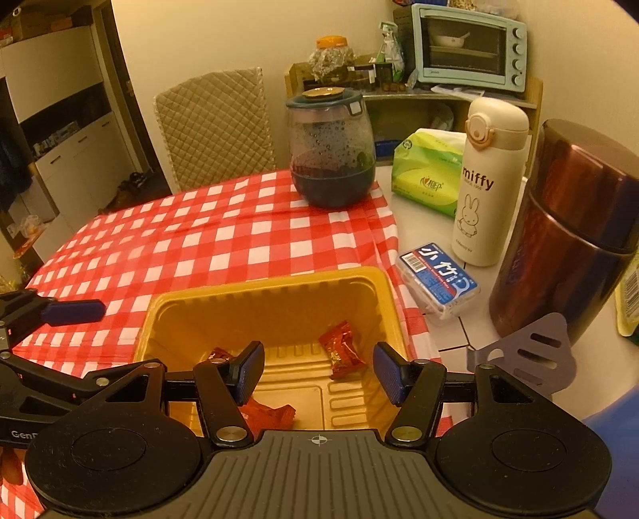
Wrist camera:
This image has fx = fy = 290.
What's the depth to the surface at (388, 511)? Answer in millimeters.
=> 36 millimeters.
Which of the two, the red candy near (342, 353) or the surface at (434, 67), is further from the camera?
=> The surface at (434, 67).
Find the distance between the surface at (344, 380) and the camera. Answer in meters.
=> 0.246 meters.
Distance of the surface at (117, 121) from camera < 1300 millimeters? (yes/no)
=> No.
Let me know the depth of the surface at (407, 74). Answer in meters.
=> 0.854 meters.
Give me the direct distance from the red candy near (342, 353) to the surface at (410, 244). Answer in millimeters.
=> 183 millimeters.
